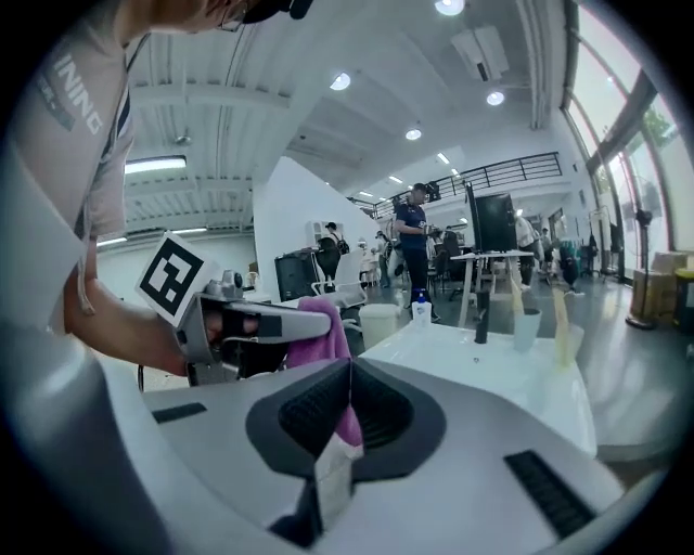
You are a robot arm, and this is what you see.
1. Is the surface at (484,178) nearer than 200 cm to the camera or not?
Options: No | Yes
No
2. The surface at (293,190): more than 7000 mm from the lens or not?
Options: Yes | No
No
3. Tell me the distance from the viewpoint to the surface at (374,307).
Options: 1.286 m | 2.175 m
1.286 m
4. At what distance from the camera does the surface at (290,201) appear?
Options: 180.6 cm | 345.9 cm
345.9 cm
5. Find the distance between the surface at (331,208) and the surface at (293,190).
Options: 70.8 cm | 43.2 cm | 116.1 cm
116.1 cm
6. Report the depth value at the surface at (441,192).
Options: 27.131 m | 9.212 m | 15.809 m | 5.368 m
5.368 m
